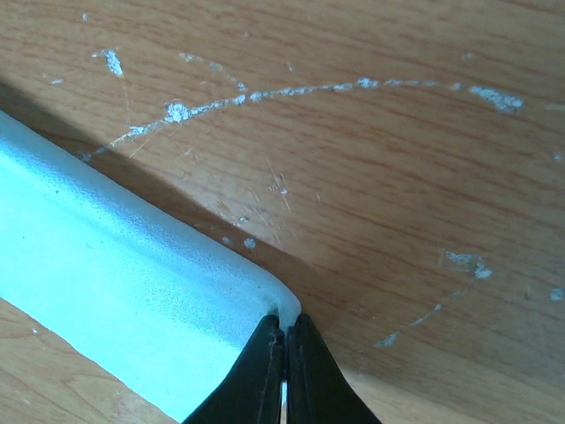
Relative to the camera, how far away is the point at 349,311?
0.300ft

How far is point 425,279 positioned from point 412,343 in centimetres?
1.9

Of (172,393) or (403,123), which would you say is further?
(172,393)

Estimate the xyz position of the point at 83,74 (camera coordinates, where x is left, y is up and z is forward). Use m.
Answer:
(0.053, 0.036, 0.090)

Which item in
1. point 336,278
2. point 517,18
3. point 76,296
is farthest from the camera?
point 76,296

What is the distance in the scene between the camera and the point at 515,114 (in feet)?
0.233

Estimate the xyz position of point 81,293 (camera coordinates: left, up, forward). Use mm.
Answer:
(64, -27, 109)

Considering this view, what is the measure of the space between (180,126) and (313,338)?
2.40 inches

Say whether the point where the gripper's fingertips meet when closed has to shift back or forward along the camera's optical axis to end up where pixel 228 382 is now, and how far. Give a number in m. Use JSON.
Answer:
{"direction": "back", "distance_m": 0.036}

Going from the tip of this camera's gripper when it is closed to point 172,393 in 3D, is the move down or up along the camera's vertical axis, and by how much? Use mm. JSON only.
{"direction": "down", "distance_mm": 27}

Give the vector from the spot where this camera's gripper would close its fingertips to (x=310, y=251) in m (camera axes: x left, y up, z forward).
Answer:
(-0.006, 0.022, -0.006)

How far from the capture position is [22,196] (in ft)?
0.333

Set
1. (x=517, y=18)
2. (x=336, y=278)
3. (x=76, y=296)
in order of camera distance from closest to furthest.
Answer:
(x=517, y=18)
(x=336, y=278)
(x=76, y=296)

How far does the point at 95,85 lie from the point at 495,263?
0.110m

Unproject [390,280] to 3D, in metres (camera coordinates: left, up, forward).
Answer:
(-0.027, -0.018, 0.087)

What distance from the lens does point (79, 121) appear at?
3.72 inches

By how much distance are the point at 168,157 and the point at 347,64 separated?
0.051 meters

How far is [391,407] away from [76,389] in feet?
0.360

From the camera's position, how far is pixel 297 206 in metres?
0.087

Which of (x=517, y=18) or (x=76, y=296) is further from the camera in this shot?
(x=76, y=296)

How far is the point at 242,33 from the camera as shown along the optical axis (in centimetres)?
7.9

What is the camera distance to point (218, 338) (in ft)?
0.332

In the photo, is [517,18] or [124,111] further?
[124,111]

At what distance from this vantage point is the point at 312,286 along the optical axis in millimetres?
92

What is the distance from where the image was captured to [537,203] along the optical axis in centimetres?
7.5

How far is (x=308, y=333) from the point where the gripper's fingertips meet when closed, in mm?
18

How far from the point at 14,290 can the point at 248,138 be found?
0.099 meters
